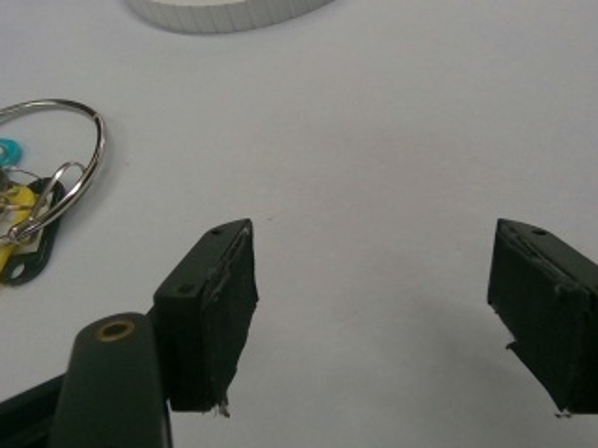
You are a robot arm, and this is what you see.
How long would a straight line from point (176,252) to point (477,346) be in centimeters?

11cm

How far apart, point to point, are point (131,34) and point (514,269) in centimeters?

24cm

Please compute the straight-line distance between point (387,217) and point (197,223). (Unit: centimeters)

7cm

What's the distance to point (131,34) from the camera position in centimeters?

24cm

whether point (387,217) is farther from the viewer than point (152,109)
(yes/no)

no

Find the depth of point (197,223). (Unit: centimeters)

16cm

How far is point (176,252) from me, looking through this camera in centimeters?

16cm

